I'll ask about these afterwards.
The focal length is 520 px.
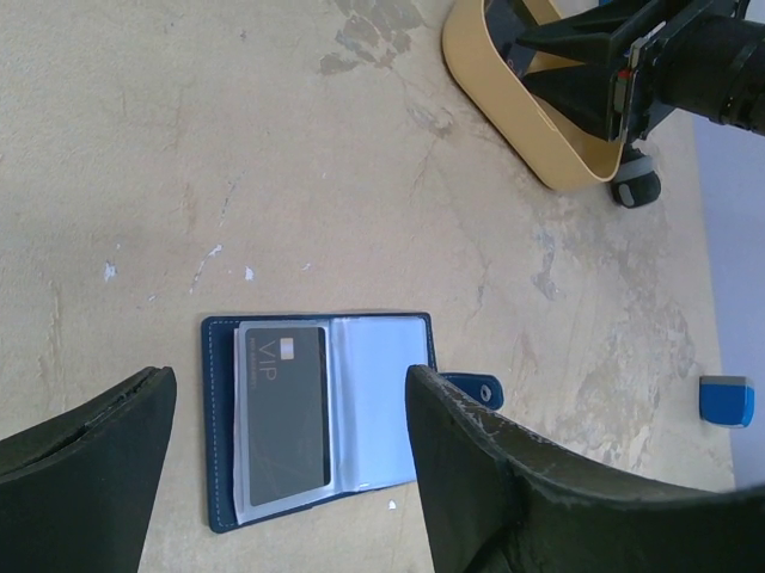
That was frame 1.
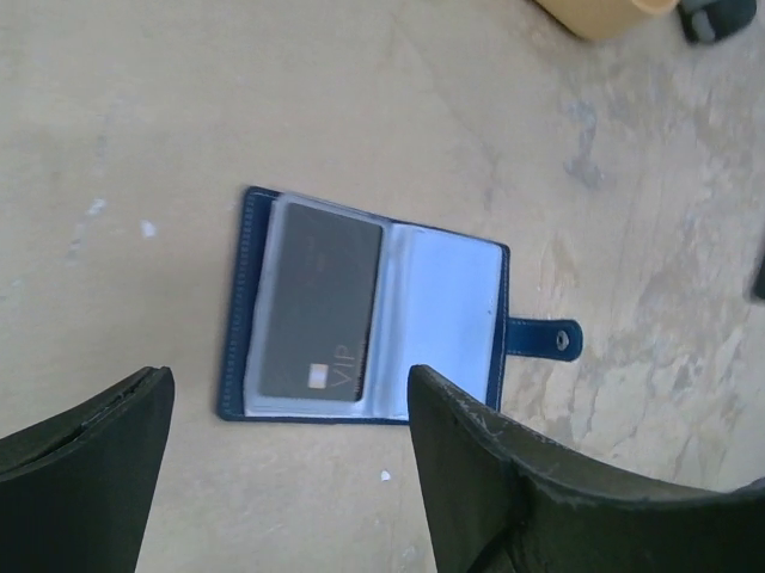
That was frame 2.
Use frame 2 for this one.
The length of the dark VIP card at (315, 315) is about 85 millimetres.
